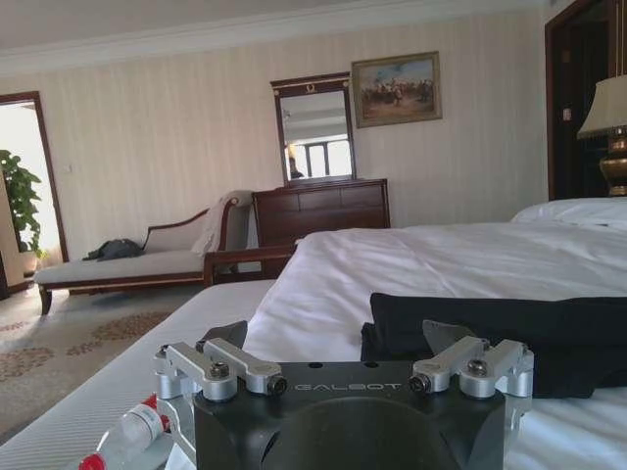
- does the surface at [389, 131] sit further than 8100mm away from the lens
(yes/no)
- no
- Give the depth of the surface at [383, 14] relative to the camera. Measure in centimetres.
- ~355.2cm
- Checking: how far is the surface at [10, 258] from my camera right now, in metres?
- ~4.380m
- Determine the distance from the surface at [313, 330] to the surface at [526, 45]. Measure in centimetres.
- ~400.8cm
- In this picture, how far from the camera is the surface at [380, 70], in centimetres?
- ~360.8cm
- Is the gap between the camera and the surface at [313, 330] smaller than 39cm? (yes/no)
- no
